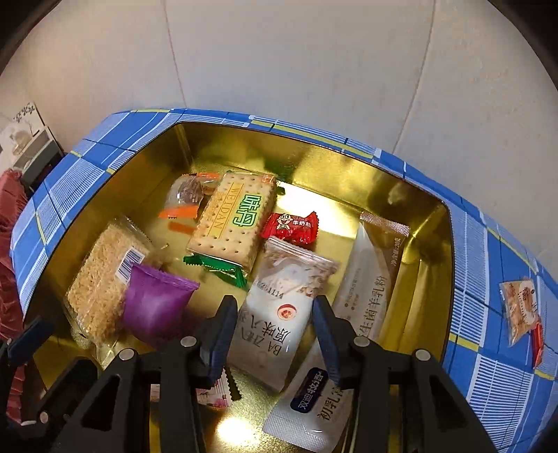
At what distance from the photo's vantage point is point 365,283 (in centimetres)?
12.8

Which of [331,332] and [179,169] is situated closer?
[331,332]

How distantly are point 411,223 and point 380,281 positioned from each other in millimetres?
71

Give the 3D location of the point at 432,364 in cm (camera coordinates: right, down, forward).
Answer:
(5.8, 4.5, 5.4)

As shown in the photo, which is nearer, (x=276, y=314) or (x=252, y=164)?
(x=276, y=314)

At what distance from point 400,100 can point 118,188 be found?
32.7 centimetres

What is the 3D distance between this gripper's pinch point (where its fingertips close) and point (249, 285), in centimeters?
3.1

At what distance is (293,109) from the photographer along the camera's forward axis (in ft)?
0.882

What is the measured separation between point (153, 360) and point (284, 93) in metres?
0.326

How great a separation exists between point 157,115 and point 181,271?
34.2 centimetres

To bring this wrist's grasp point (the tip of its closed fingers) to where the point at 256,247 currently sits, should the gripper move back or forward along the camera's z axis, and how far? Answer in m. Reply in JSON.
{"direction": "forward", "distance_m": 0.023}

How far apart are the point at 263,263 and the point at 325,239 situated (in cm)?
6.0

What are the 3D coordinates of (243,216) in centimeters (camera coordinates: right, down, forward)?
(-2.3, -2.0, 15.7)

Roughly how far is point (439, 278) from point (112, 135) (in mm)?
542

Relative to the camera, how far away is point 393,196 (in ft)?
0.494

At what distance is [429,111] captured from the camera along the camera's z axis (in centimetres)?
17.1

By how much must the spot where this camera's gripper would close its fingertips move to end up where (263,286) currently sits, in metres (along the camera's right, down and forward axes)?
(-0.008, -0.010, -0.002)

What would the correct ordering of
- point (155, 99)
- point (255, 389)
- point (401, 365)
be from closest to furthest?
1. point (401, 365)
2. point (255, 389)
3. point (155, 99)

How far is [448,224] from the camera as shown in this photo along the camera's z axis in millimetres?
116

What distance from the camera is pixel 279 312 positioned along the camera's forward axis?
11.8cm

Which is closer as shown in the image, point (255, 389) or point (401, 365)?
point (401, 365)

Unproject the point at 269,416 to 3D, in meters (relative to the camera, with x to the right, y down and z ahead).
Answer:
(-0.003, 0.097, 0.091)

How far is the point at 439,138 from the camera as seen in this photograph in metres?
0.190

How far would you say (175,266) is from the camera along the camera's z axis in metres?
0.161

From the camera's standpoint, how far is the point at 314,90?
0.229 metres

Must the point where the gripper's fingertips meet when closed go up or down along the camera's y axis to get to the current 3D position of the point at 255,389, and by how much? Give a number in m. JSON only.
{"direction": "down", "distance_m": 0.057}

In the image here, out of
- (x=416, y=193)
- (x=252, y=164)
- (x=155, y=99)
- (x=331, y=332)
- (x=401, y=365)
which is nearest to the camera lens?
(x=401, y=365)
